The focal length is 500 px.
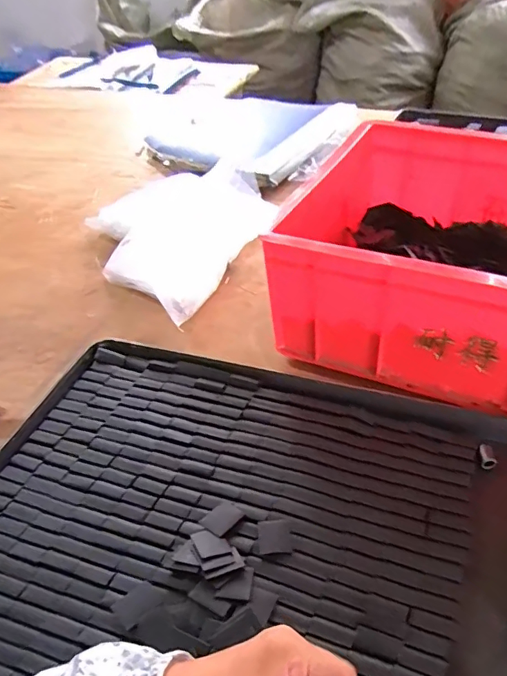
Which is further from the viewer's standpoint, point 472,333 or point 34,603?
point 472,333

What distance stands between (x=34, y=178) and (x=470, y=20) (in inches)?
72.47

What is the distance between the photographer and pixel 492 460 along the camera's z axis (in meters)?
0.429

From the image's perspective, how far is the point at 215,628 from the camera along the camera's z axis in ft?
1.078

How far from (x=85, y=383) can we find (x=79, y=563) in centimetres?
21.9

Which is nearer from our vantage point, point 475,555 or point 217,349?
point 475,555

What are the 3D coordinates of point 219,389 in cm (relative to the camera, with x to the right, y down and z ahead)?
(-3.4, 6.2, 54.0)

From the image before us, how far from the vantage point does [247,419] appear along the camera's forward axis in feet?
1.653

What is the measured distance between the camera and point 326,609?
33.9 cm

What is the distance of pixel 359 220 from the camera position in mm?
703

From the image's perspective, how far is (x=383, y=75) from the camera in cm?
221.8

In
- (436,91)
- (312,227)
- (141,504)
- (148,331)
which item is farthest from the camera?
(436,91)

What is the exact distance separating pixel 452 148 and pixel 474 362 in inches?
12.11

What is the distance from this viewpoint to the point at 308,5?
2316 millimetres

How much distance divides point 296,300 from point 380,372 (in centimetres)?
11.6

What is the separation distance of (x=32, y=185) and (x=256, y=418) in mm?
766

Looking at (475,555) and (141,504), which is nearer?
(475,555)

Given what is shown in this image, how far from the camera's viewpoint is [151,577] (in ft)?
1.244

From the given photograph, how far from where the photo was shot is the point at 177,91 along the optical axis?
4.997 ft

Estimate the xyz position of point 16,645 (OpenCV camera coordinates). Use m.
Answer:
(-0.179, 0.233, 0.351)

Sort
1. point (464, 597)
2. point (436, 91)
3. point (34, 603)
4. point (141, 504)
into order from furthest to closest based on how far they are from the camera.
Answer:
point (436, 91)
point (141, 504)
point (34, 603)
point (464, 597)

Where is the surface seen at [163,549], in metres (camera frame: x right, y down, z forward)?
(-0.075, 0.180, 0.399)

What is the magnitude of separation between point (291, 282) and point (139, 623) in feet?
1.122
